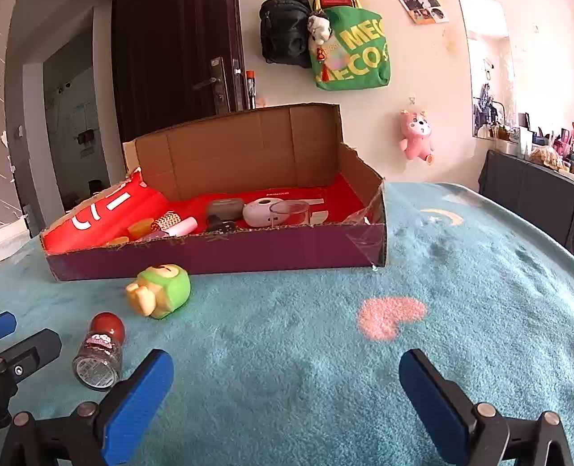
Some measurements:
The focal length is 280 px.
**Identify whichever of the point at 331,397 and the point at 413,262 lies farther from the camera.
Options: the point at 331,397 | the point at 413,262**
the point at 413,262

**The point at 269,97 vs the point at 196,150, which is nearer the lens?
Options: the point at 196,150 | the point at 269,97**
the point at 196,150

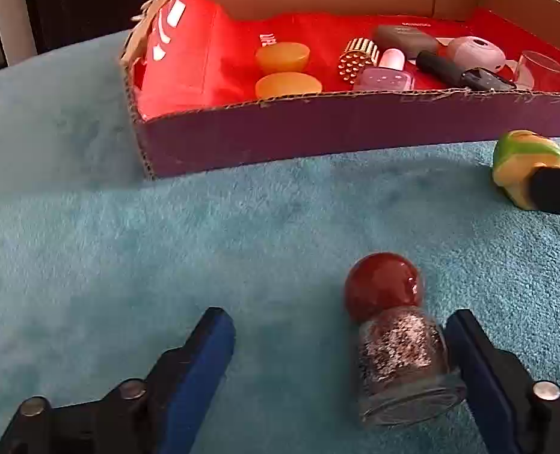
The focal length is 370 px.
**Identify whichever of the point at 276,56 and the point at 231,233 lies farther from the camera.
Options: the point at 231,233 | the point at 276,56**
the point at 276,56

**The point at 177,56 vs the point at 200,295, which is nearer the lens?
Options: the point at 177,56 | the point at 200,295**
the point at 200,295

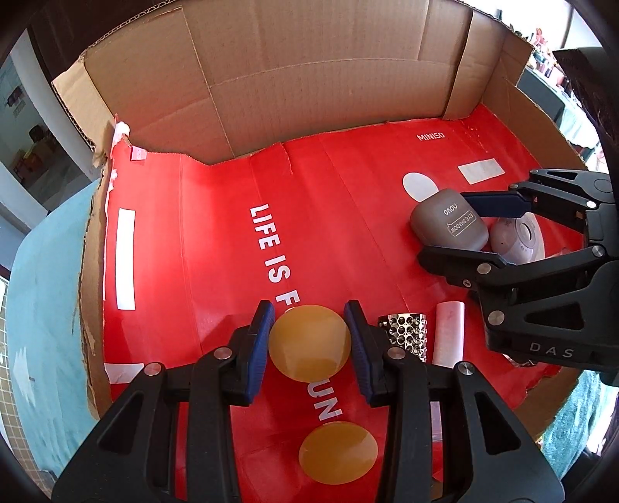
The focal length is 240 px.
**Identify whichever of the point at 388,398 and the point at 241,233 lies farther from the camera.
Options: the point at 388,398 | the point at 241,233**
the point at 241,233

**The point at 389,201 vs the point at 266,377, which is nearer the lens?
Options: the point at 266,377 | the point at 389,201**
the point at 266,377

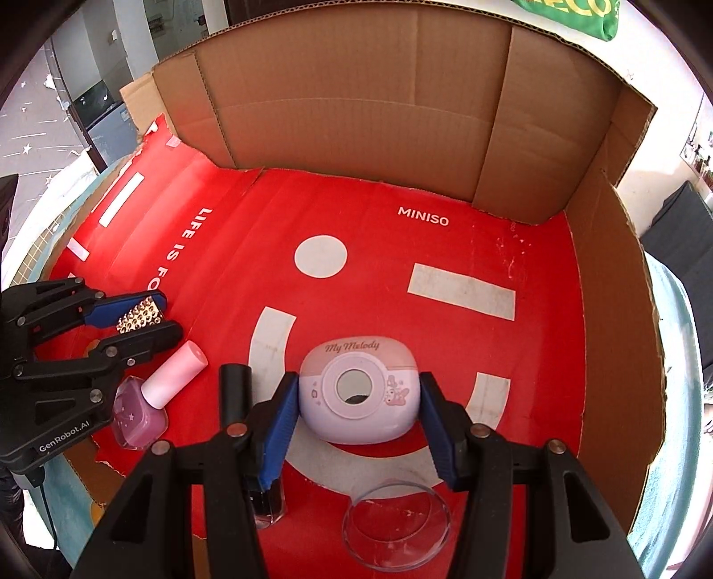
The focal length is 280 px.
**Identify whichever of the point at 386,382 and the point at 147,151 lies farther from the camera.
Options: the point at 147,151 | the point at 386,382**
the point at 147,151

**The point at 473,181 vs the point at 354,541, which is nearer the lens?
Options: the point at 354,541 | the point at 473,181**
the point at 354,541

